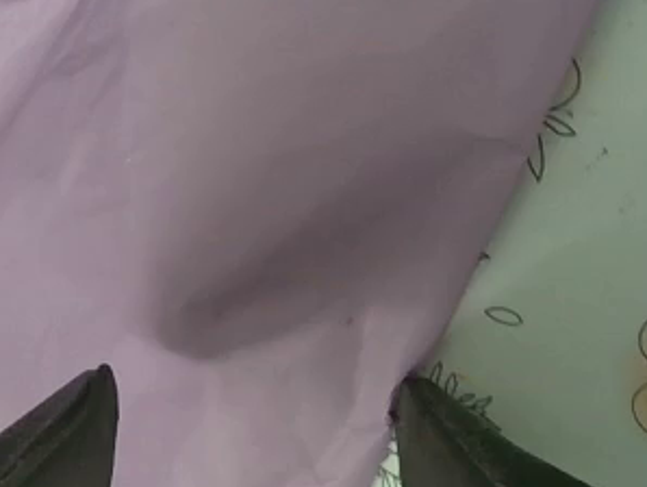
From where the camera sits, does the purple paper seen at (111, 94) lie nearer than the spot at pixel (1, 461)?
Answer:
No
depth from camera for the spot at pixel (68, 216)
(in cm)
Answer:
18.0
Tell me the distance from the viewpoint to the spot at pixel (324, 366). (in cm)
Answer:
15.5
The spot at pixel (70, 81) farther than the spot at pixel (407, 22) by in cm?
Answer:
4.3
